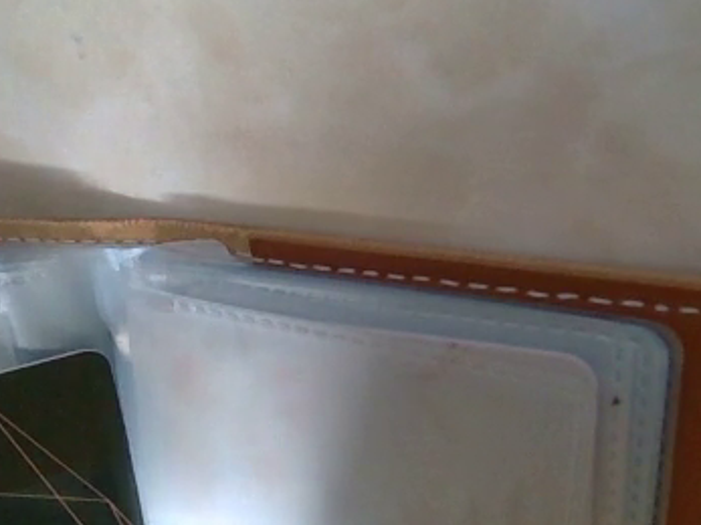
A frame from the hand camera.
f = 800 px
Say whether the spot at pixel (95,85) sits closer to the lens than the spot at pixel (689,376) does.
No

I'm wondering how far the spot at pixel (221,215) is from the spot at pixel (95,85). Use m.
0.023 meters

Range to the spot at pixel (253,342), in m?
0.088 meters

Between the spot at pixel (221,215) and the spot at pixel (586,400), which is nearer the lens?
The spot at pixel (586,400)

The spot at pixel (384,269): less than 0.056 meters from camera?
No

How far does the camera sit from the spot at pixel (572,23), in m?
0.070 meters

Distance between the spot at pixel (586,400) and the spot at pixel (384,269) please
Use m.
0.025 meters

